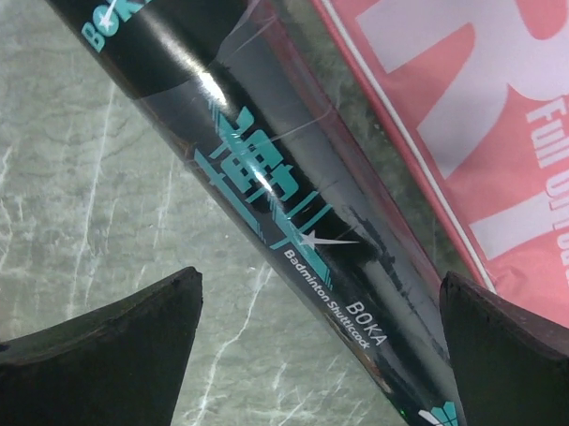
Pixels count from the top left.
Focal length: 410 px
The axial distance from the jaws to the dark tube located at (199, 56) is 4.2 centimetres.
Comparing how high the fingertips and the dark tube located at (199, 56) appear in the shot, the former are lower.
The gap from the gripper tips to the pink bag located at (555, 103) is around 14.0 centimetres.
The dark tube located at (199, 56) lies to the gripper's left.
